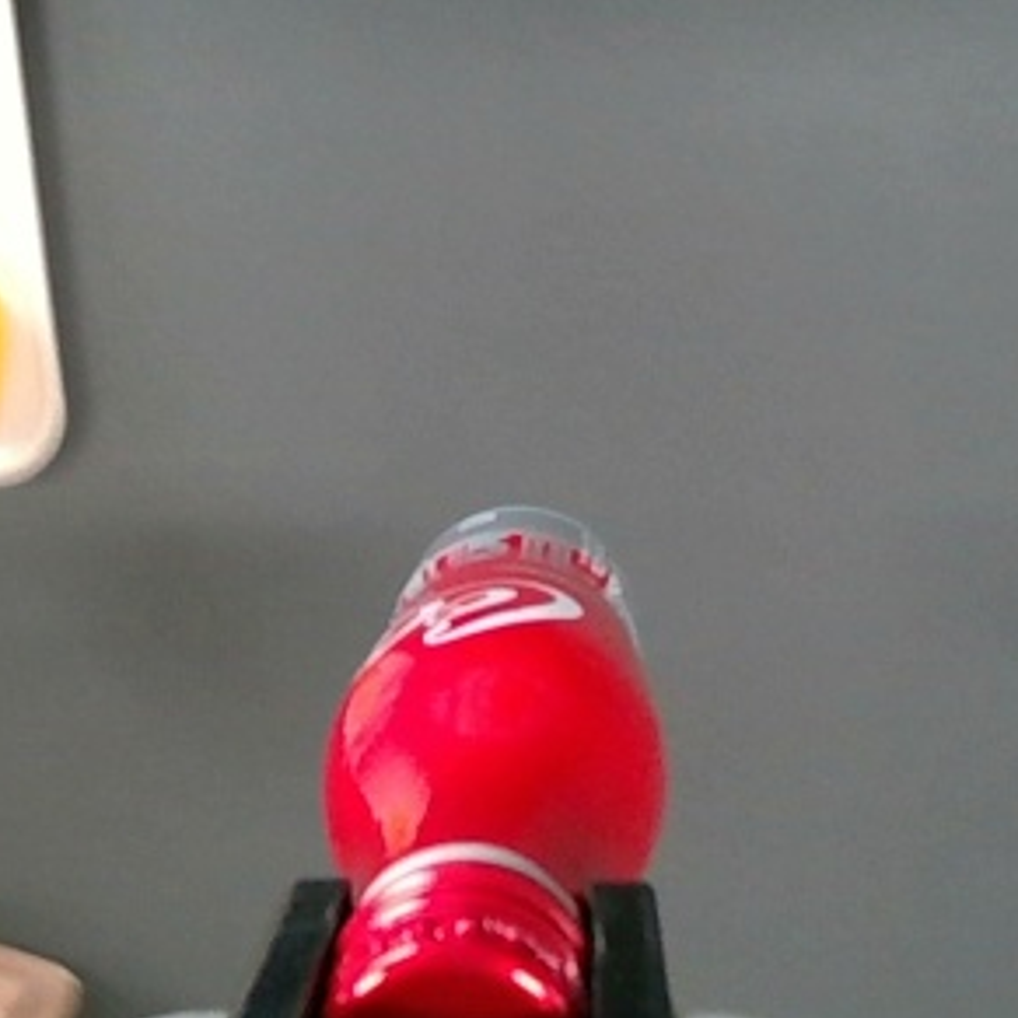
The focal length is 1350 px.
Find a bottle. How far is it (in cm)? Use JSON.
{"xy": [495, 746], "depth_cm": 16.9}
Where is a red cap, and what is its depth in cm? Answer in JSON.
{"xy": [456, 998], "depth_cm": 12.4}
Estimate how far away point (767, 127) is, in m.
0.541
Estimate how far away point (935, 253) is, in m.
0.552
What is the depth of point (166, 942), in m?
0.637
